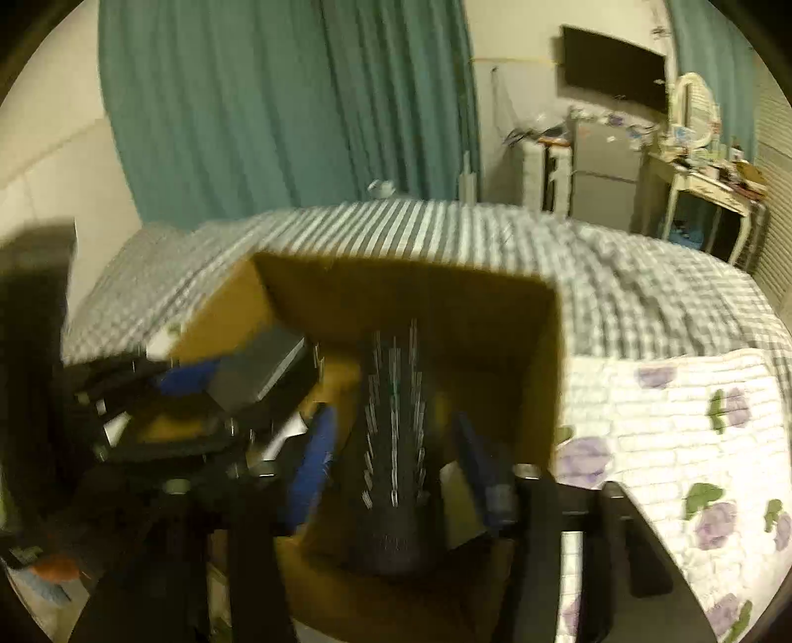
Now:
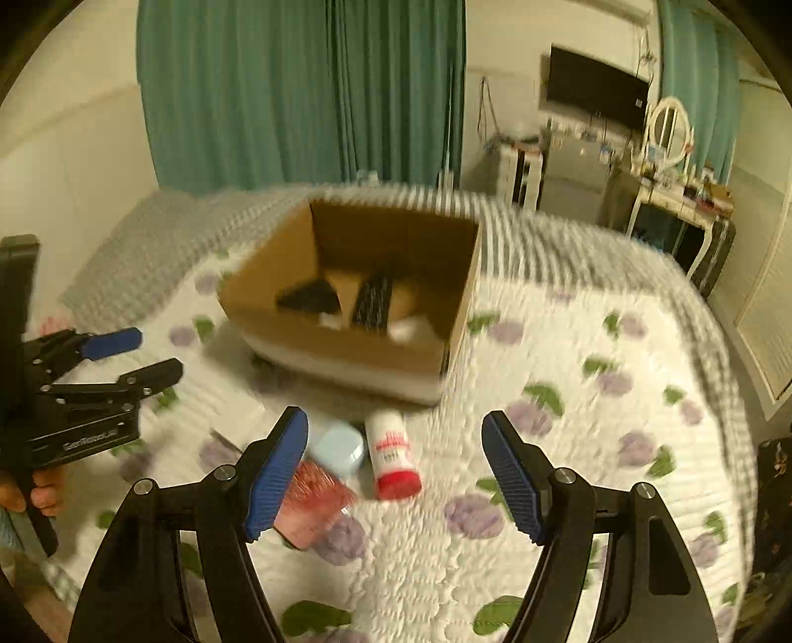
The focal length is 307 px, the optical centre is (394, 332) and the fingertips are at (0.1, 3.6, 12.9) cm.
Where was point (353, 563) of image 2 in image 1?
out of view
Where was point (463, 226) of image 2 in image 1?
[526, 290]
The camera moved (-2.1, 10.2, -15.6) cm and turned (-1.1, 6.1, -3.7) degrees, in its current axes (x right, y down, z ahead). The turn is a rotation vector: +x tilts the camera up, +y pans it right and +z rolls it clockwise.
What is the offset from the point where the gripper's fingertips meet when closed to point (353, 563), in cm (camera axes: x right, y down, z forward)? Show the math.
In image 1: out of view, so can't triangulate
Depth by eye ≈ 17.8 cm
Right of the camera ≈ -3.0 cm
Down from the camera ≈ 17.1 cm
From the fingertips = (right, down, depth) - fingertips = (-3.0, 17.1, 17.8) - (0.1, 3.6, 12.9) = (-3.1, 13.5, 4.9) cm
Between the fingers? no
